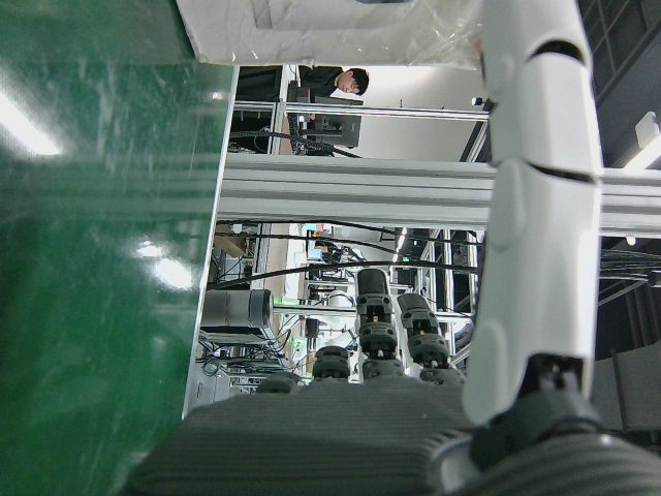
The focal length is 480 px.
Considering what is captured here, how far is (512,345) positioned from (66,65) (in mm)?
129

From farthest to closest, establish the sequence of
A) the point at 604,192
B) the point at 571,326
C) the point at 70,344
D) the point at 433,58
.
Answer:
the point at 604,192
the point at 433,58
the point at 70,344
the point at 571,326

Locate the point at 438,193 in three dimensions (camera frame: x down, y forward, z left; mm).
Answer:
(-53, 440, -98)

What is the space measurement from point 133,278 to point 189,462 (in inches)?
4.45

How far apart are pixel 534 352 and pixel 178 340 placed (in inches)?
7.55

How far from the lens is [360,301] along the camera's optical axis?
0.233m

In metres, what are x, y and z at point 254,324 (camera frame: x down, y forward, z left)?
(0.138, 0.899, 0.145)

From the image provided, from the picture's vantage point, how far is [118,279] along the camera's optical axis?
16.4 cm

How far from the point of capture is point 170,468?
0.077 metres

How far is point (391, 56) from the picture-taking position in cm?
24.9

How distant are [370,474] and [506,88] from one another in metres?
0.068

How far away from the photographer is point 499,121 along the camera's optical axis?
0.084m

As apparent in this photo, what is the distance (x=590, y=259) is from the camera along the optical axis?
0.073 m

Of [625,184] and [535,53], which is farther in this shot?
[625,184]

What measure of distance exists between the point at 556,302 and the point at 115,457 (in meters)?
0.159

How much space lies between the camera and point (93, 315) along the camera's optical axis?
0.485 ft

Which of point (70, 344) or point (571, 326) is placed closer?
point (571, 326)

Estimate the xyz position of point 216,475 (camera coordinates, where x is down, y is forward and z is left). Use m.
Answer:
(0.035, 0.076, 0.018)

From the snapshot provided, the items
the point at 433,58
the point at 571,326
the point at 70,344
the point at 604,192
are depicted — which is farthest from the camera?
the point at 604,192

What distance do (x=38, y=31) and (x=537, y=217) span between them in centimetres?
12.0

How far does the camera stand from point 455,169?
446 mm

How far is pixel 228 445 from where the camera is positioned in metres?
0.082

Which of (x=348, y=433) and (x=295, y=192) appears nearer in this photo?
(x=348, y=433)
